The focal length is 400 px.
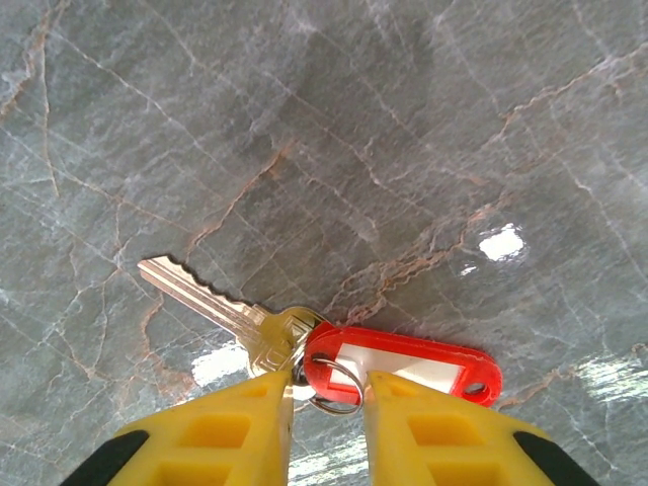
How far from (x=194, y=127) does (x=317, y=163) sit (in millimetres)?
26

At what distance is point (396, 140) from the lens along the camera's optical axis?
7.9cm

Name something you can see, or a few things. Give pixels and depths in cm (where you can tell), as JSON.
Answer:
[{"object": "small split ring", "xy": [332, 390]}, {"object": "silvery key", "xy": [218, 304], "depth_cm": 9.5}, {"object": "red tag", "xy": [405, 367], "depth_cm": 9.4}]

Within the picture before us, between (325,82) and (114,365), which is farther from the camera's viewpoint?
(114,365)

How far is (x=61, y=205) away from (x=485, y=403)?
11.1cm

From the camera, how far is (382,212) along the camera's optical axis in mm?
85

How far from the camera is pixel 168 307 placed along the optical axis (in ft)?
0.315

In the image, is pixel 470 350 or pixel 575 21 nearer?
pixel 575 21

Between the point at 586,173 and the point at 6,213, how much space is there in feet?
0.416

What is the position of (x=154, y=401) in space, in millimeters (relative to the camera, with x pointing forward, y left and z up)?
(107, 47, -44)

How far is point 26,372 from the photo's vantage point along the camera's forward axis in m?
0.106

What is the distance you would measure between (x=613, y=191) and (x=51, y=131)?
11.8 cm

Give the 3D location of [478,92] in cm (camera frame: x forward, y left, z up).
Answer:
(7.5, -2.9, 2.8)

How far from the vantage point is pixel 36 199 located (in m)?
0.088

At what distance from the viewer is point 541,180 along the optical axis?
0.264 ft

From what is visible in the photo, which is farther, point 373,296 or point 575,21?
point 373,296

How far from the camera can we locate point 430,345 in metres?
0.094

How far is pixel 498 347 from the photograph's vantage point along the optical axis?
0.094 meters
